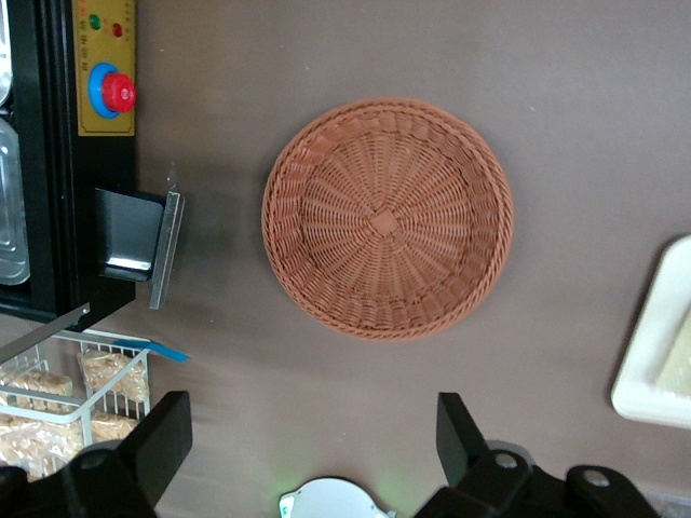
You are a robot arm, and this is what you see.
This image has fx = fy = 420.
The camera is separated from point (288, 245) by 53.3 centimetres.
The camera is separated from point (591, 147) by 48.4 centimetres.
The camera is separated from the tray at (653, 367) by 55.7 centimetres.
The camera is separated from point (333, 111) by 45.7 centimetres.
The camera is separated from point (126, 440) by 11.4 centimetres.
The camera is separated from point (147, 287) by 62.5 centimetres.
